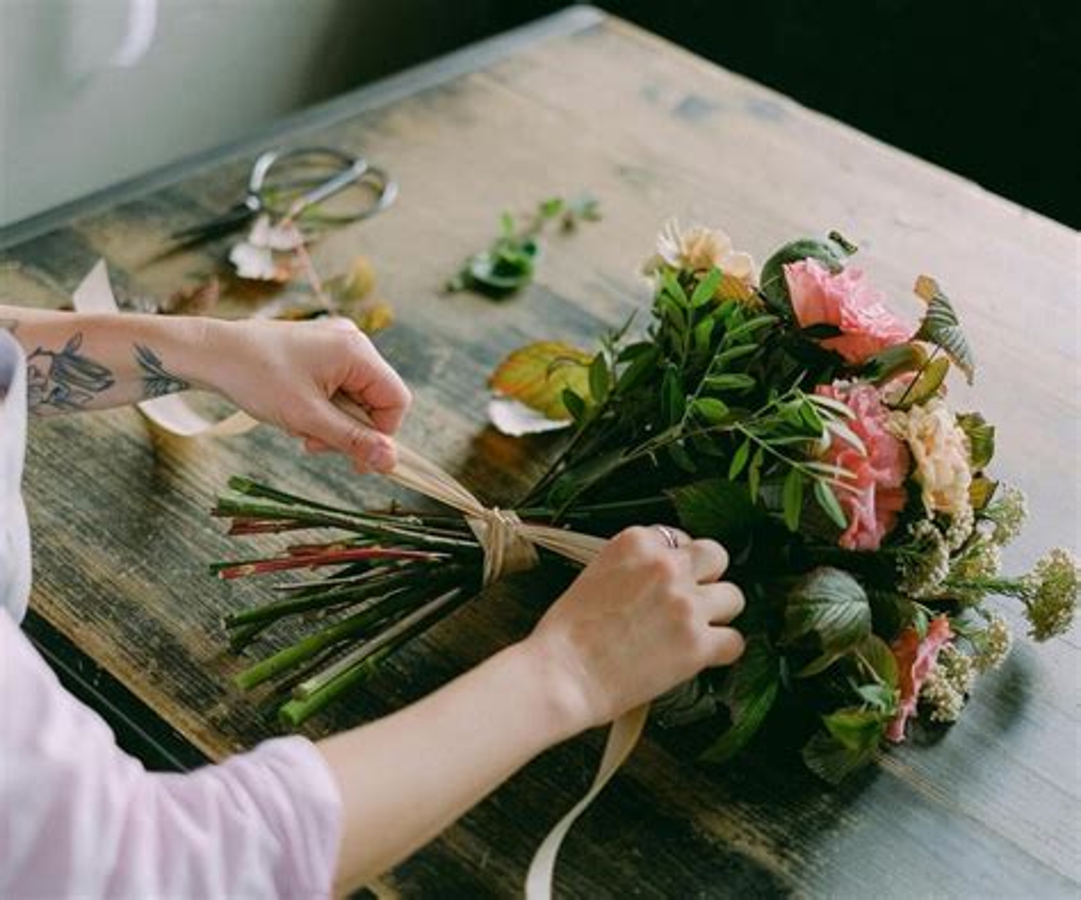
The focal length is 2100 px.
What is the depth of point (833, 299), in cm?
102.0
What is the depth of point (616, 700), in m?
0.961
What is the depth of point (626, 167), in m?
1.429
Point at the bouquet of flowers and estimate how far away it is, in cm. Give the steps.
Position in the image: (735, 470)
Edge pixels: (215, 566), (1016, 491)
Size in pixels = √((1016 − 215)² + (566 − 491)²) = 805 px
True size ≈ 39.5 cm
Distance from the camera = focal length × true size / size in pixels = 2100 × 39.5 / 805 = 103.0 cm
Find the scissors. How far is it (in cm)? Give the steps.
Position in the image: (299, 190)
Edge pixels: (172, 235), (384, 172)
Size in pixels = √((384 − 172)² + (235 − 172)²) = 221 px
True size ≈ 14.6 cm
Distance from the camera = focal length × true size / size in pixels = 2100 × 14.6 / 221 = 138.7 cm
